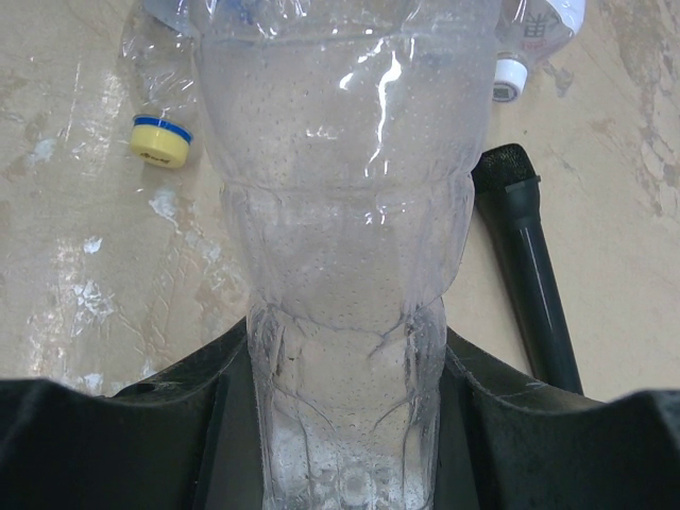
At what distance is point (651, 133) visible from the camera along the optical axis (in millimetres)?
434

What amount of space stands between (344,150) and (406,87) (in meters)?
0.014

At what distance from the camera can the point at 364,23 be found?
62mm

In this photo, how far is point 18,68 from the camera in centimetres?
23.3

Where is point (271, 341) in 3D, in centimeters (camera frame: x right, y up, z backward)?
(-1.5, -1.6, -8.4)

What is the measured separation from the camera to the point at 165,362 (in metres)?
0.248

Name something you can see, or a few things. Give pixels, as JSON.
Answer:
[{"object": "clear bottle", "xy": [340, 213]}]

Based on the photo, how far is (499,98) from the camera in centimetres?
31.7

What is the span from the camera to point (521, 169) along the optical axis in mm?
304

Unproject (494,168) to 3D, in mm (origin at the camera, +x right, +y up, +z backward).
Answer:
(108, 69, -307)

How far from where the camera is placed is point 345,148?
0.218ft

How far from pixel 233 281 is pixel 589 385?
1.061 ft

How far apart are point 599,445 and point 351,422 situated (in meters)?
0.052

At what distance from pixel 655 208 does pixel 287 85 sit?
1.597 feet

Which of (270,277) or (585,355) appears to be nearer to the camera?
(270,277)

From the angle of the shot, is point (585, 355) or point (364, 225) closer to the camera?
point (364, 225)

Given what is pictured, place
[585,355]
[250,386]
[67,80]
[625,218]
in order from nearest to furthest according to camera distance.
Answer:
[250,386], [67,80], [585,355], [625,218]

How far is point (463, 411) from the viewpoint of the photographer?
0.076m
